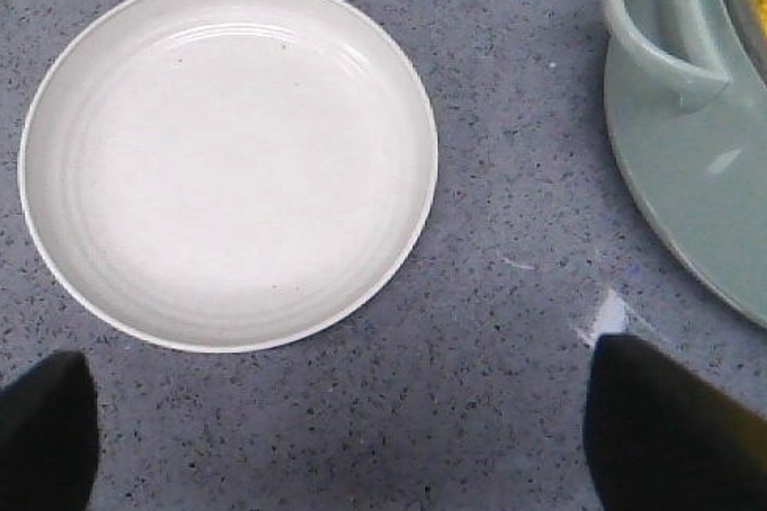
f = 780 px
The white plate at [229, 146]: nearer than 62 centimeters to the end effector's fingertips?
Yes.

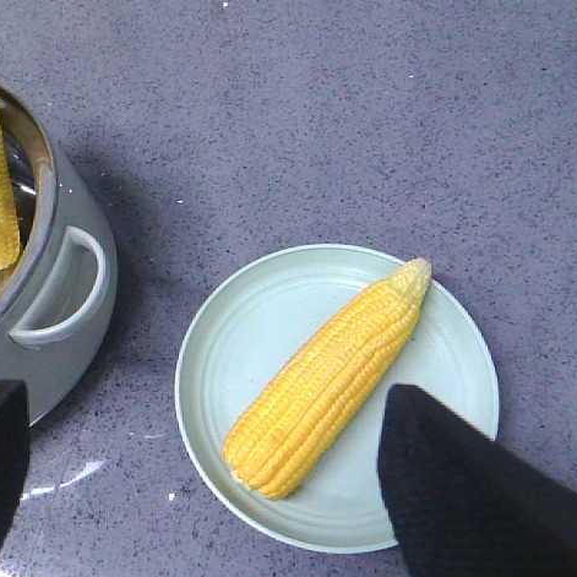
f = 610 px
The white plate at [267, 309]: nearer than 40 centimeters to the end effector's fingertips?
Yes.

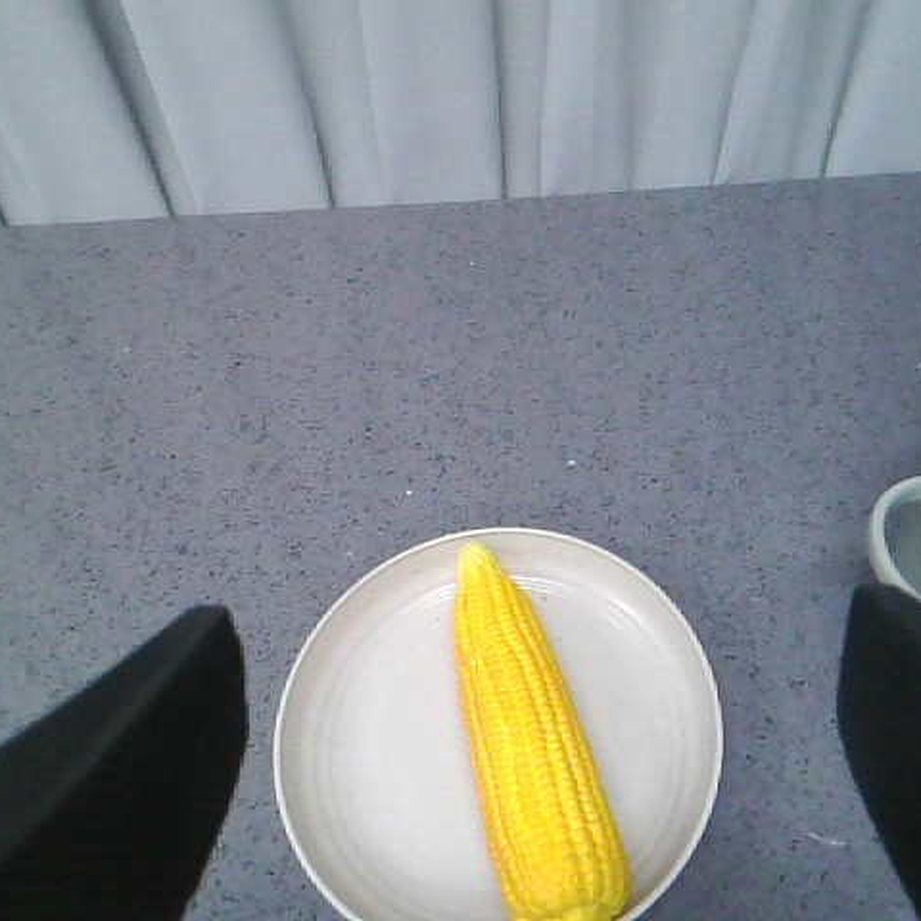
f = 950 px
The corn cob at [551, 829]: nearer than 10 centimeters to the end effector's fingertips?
No.

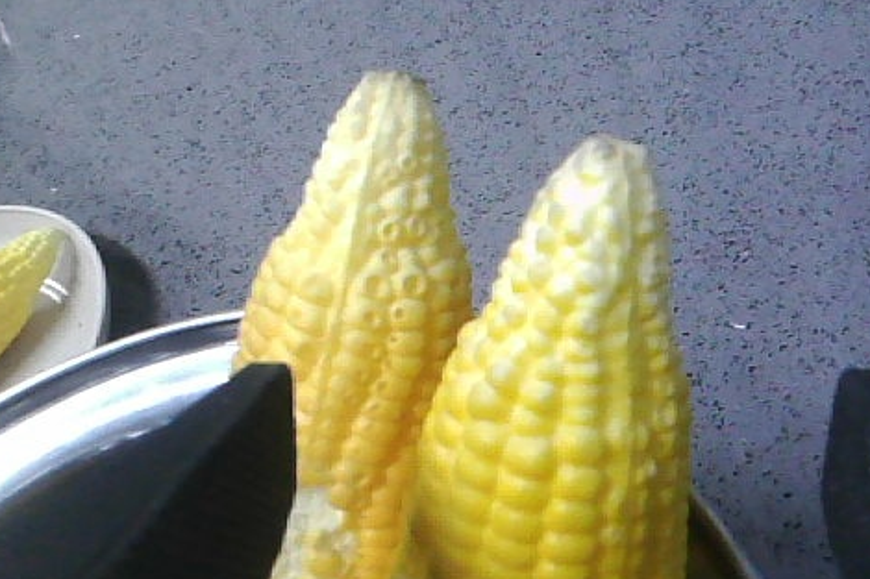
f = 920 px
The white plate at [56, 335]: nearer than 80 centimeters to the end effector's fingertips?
Yes.

